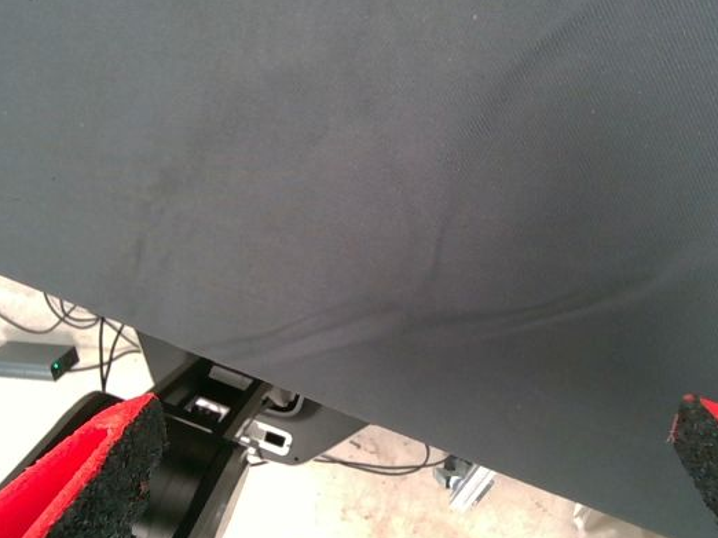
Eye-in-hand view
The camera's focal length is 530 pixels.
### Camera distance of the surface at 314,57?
The camera is 0.186 m from the surface at 314,57.

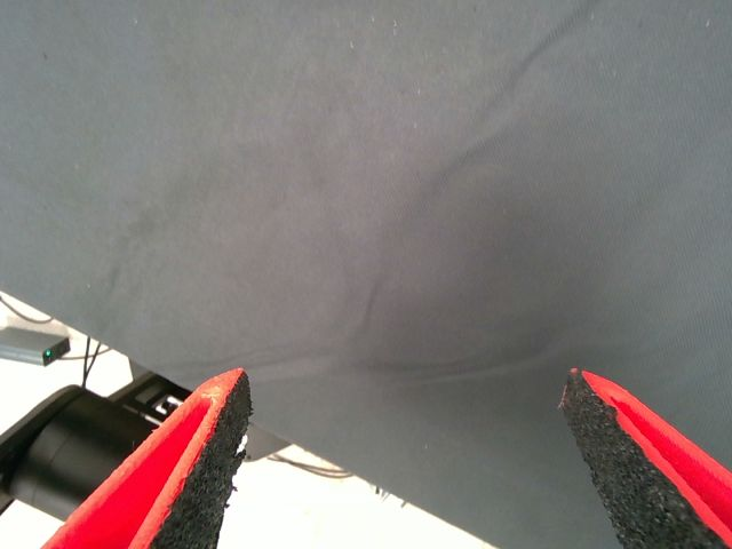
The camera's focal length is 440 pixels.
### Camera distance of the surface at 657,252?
The camera is 0.180 m from the surface at 657,252.

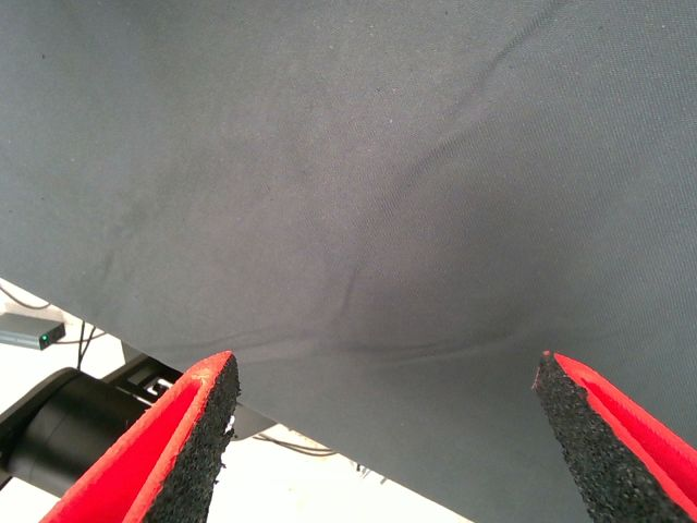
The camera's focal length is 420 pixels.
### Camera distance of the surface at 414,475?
The camera is 0.241 m from the surface at 414,475.

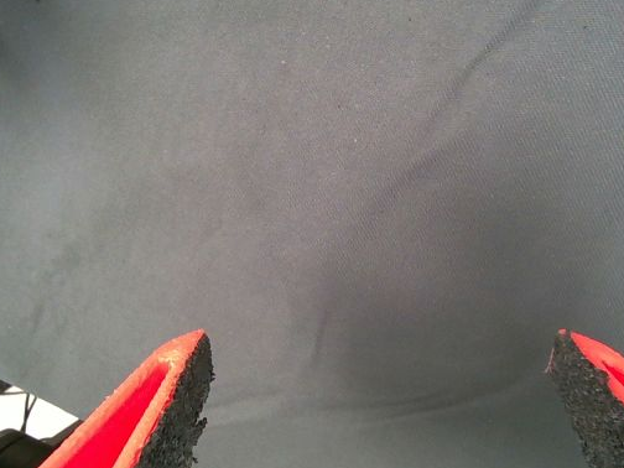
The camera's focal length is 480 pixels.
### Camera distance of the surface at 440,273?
The camera is 0.179 m from the surface at 440,273.

